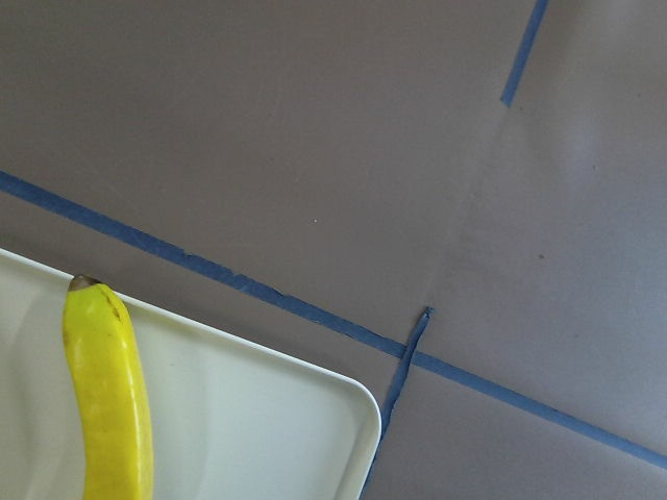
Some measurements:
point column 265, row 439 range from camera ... 0.30 meters
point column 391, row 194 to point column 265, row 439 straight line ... 0.18 meters
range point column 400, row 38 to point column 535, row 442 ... 0.32 meters
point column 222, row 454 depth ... 0.30 meters
